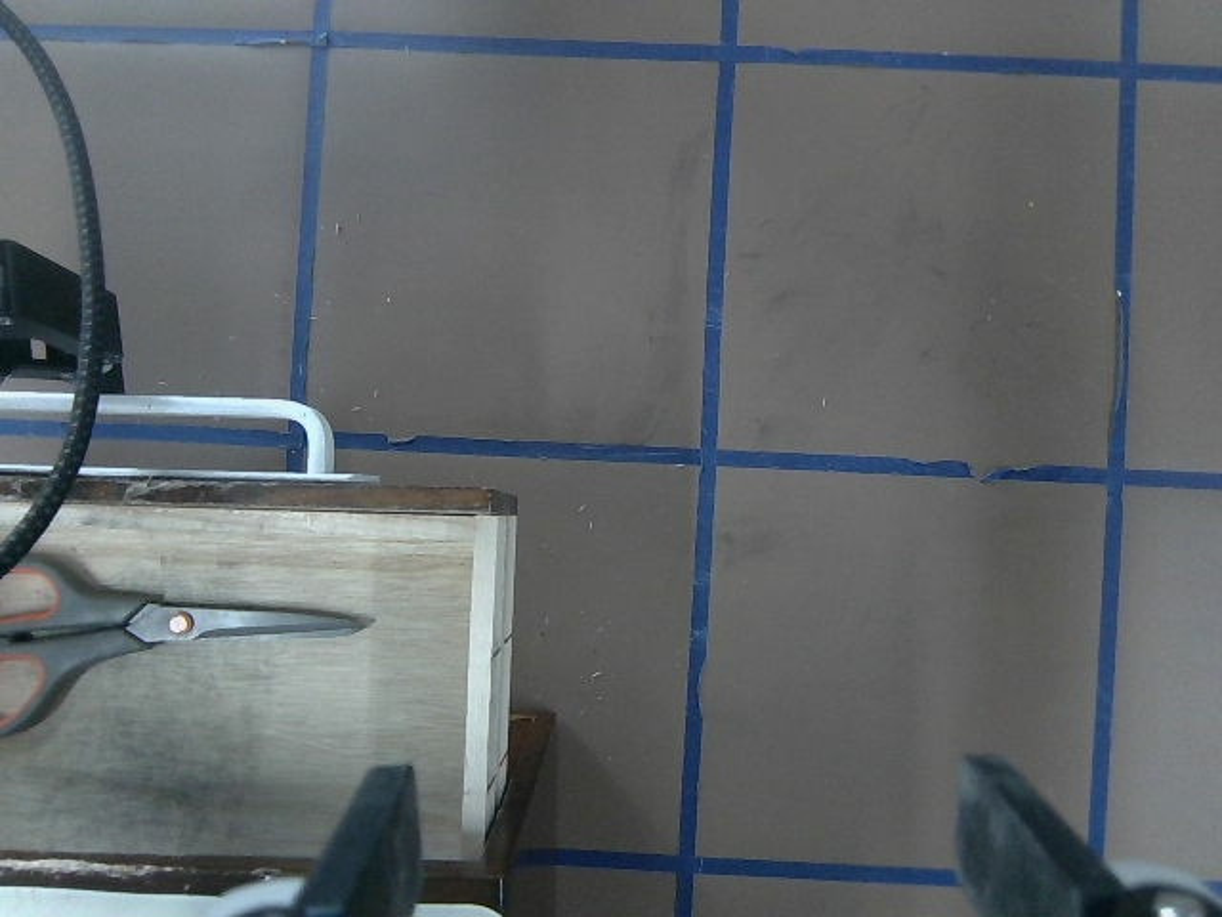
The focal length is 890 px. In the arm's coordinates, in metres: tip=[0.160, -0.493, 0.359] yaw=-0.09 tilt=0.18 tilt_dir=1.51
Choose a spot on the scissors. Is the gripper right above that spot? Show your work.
Scissors: at (65, 625)
Going straight down, the gripper lands at: (647, 605)
Offset right in the image ≈ -0.231 m
Offset up in the image ≈ 0.012 m (measured parallel to the ground, though from here the point appears below the landing spot)
Image right, in the arm's axes = (cos(yaw), sin(yaw)) = (cos(-0.09), sin(-0.09)) = (0.996, -0.090)
Image up, in the arm's axes = (-sin(yaw), cos(yaw)) = (0.090, 0.996)
Move = offset right * image right + offset up * image up = -0.231 * (0.996, -0.090) + 0.012 * (0.090, 0.996) = (-0.229, 0.033) m
Target = tip + move = (0.160, -0.493) + (-0.229, 0.033) = (-0.069, -0.460) m
Distance to move = sqrt((-0.229)^2 + 0.033^2) = 0.231 m
Lined up (within 0.02 m)? 0.231 >= 0.02, so no
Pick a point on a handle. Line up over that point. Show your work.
Handle: at (41, 669)
Going straight down, the gripper lands at: (647, 605)
Offset right in the image ≈ -0.243 m
Offset up in the image ≈ -0.005 m
Image right, in the arm's axes = (cos(yaw), sin(yaw)) = (cos(-0.09), sin(-0.09)) = (0.996, -0.090)
Image up, in the arm's axes = (-sin(yaw), cos(yaw)) = (0.090, 0.996)
Move = offset right * image right + offset up * image up = -0.243 * (0.996, -0.090) + (-0.005) * (0.090, 0.996) = (-0.242, 0.017) m
Target = tip + move = (0.160, -0.493) + (-0.242, 0.017) = (-0.082, -0.476) m
Distance to move = sqrt((-0.242)^2 + 0.017^2) = 0.243 m
Already lined up (within 0.02 m)? 0.243 >= 0.02, so no
